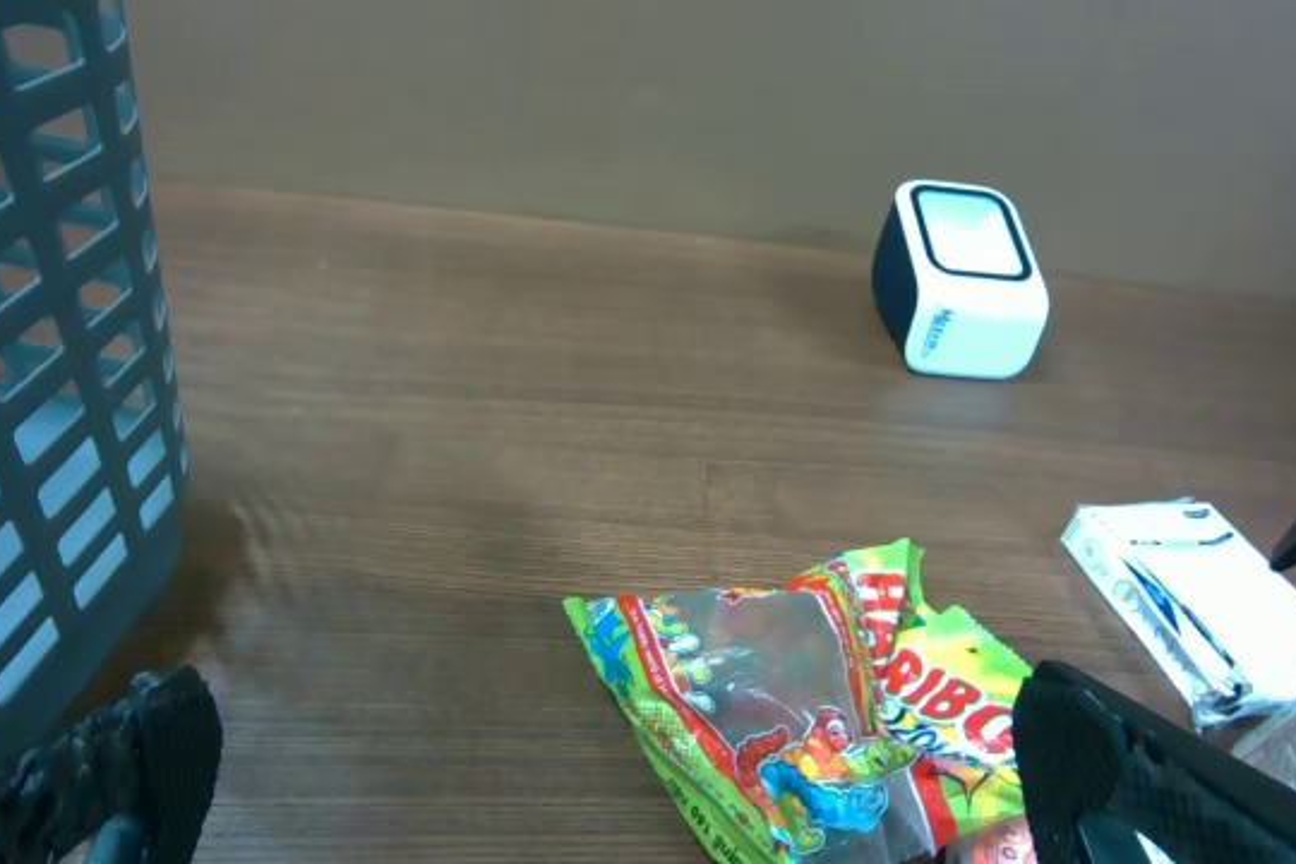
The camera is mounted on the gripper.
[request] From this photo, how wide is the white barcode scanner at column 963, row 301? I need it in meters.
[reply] 0.112 meters wide.
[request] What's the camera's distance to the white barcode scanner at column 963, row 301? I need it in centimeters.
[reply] Its depth is about 48.3 centimeters.
